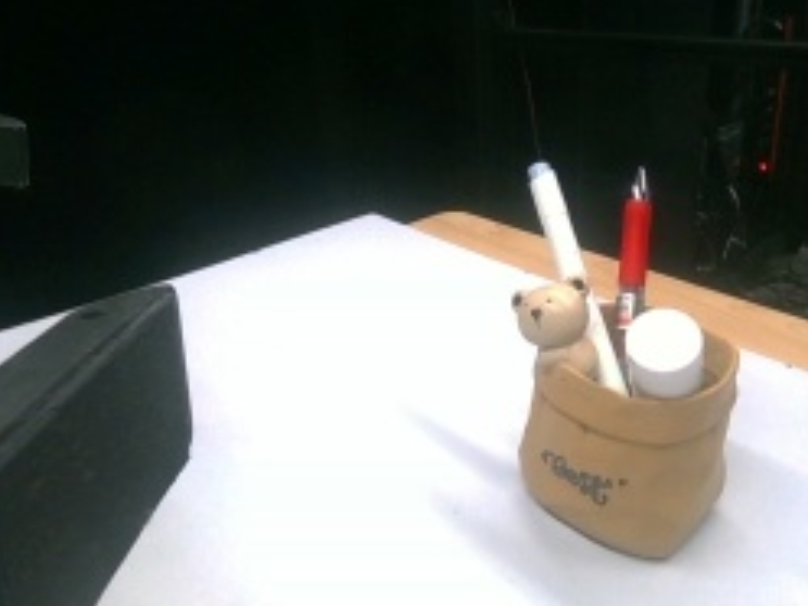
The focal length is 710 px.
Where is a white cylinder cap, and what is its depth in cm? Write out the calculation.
Pixel: (666, 346)
Opposite edges: (664, 311), (664, 395)
Size in pixels = 395 - 311 = 84 px
Physical size ~ 2.9 cm
Distance from the camera = focal length * physical size / size in pixels = 710 * 2.9 / 84 = 24.5 cm
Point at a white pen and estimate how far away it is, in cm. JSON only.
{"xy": [558, 255], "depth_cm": 30.5}
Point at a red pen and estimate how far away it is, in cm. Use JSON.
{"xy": [633, 252], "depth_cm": 30.4}
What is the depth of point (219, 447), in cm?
35.7
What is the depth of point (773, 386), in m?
0.387
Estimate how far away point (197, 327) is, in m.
0.478
